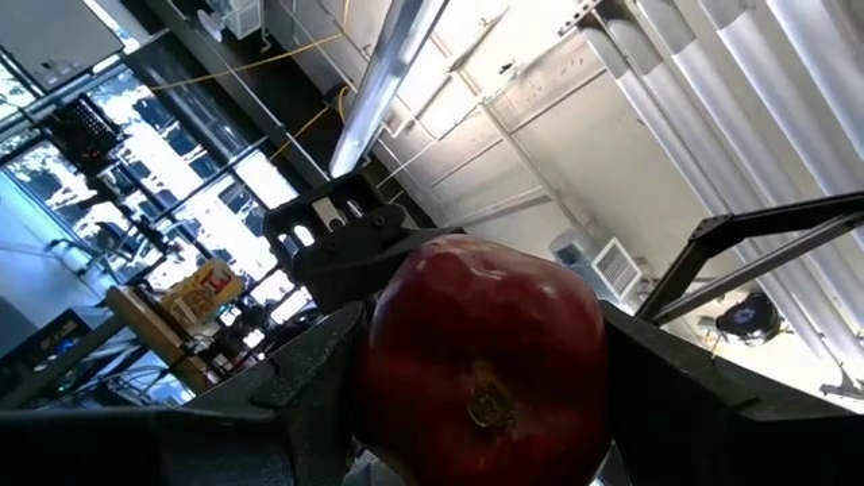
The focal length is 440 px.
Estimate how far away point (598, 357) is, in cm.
8.4
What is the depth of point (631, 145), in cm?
246.5
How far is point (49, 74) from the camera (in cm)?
378.9
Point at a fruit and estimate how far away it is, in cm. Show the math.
Location: (488, 358)
Edges: (358, 360), (605, 360)
Size in the image = 605 - 358 = 247 px
True size ≈ 4.9 cm
Distance = focal length * true size / size in the image = 440 * 4.9 / 247 = 8.7 cm
